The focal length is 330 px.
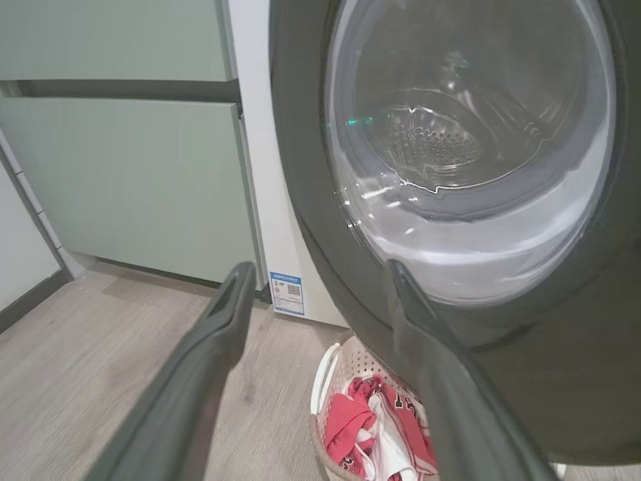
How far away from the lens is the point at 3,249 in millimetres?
755

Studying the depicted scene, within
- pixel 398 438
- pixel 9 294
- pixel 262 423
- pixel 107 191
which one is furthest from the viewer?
pixel 9 294

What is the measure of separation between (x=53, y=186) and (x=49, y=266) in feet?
0.891

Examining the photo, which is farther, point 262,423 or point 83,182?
point 83,182

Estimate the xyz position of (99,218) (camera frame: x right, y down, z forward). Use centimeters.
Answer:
(-49.7, -4.9, 74.2)

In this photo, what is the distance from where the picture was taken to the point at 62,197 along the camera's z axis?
29.16 inches

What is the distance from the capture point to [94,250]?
83.1cm

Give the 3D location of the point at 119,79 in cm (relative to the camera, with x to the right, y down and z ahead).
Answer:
(-32.8, -26.2, 52.7)

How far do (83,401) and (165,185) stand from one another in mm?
447

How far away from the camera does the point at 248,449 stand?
0.545 metres

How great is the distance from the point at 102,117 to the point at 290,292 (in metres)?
0.467

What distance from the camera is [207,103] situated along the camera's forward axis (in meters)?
0.485

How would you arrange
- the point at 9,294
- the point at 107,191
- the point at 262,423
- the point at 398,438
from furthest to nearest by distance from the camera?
the point at 9,294, the point at 107,191, the point at 262,423, the point at 398,438

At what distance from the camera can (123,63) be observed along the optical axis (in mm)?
484

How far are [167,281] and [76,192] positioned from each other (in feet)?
1.037

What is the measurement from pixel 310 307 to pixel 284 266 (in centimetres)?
11.3

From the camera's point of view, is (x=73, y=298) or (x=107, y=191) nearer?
(x=107, y=191)

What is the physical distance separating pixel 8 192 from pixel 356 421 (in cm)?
88.5

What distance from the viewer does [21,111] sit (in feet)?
2.026

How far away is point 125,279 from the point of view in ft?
3.058

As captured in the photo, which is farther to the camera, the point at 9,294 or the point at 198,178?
the point at 9,294

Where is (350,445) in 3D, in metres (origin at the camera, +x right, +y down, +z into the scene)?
(0.039, 0.273, 0.444)

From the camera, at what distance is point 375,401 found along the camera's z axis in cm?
53.0
